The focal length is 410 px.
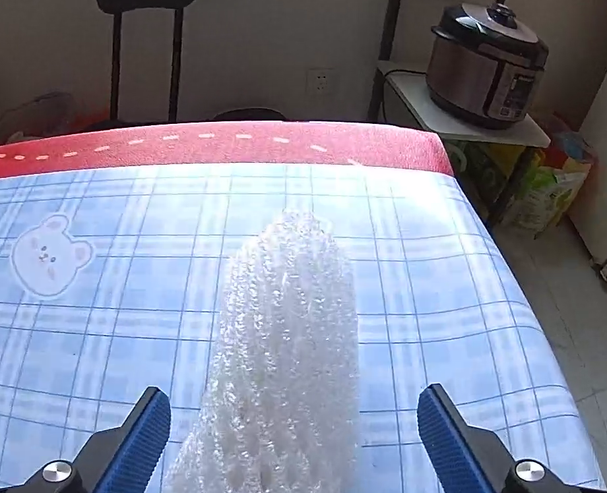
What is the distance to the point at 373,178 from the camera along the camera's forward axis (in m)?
0.27

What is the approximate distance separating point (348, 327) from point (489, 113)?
0.88m

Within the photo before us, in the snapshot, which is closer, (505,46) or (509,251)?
(505,46)

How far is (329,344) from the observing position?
4.87 inches

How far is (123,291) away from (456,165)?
1.16 m

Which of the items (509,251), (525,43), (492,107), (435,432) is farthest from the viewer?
(509,251)

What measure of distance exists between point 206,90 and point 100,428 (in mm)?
1109

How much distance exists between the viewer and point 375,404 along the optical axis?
17.1 centimetres

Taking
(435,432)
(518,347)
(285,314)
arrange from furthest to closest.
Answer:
(518,347) → (285,314) → (435,432)

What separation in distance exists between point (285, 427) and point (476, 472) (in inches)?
2.24

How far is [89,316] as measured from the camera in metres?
0.19

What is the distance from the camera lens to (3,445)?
0.461 ft

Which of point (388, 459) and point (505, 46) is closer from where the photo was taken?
point (388, 459)

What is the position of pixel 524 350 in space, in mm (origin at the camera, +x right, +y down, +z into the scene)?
(113, 51, 180)

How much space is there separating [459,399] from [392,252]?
0.300 feet

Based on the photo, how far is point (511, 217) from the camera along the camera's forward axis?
4.074 ft

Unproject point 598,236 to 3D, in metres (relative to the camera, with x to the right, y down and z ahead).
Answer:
(1.048, -0.060, 1.168)

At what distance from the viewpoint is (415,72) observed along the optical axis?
3.408 feet

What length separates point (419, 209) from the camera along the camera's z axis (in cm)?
25.0

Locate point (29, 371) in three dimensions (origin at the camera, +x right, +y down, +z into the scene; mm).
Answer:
(-141, 61, 167)

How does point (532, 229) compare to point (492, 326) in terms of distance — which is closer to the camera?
point (492, 326)

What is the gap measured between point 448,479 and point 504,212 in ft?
4.06

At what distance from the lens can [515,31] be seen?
72.3cm
